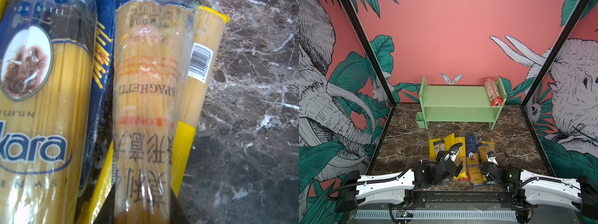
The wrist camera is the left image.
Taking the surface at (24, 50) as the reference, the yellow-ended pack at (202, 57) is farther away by 56 millimetres.
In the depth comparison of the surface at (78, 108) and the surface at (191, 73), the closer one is the surface at (78, 108).
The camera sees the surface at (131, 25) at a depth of 96 millimetres.
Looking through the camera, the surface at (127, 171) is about 63 millimetres away.
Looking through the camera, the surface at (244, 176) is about 158 millimetres away.
